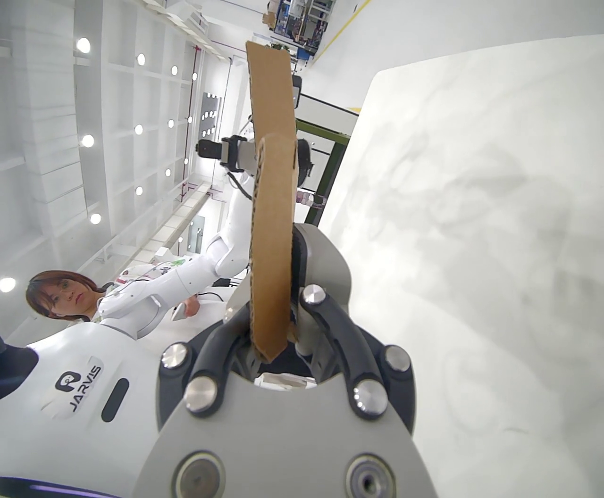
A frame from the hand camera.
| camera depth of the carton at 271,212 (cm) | 8 |
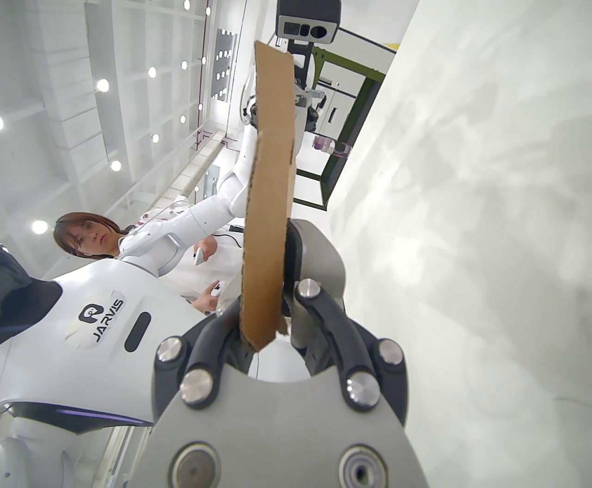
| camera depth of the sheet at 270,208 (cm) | 8 |
